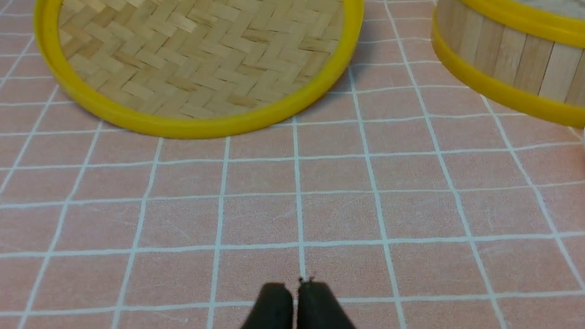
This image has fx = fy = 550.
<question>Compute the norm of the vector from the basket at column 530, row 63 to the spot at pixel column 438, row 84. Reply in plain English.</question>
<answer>Around 2.8 inches, point to point.</answer>
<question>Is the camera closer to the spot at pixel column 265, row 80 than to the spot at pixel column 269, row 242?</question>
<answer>nope</answer>
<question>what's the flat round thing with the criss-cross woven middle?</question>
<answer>it looks like a woven bamboo tray or shallow basket.</answer>
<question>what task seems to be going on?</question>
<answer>it's not clear, but the gripper may be about to handle the round things on the tiled surface.</answer>
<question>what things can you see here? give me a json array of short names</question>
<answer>["round woven tray with a yellow rim", "round slatted container with yellow bands", "tiled surface", "black gripper"]</answer>
